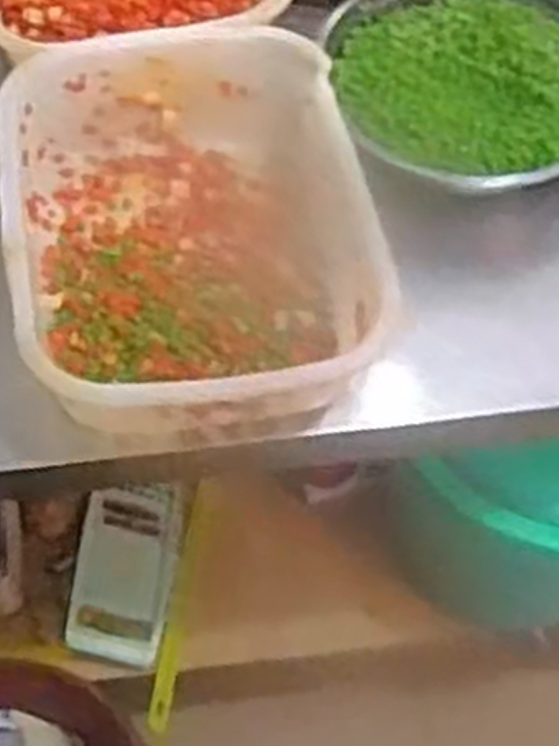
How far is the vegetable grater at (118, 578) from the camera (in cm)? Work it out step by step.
Opposite edges: (154, 484), (118, 666)
Physical size ~ 21.0 cm
Size in the image = sqrt((154 - 118)**2 + (666 - 484)**2) = 186 px
Focal length ~ 1250 px
Depth = focal length * physical size / size in the image = 1250 * 21.0 / 186 = 141.1 cm
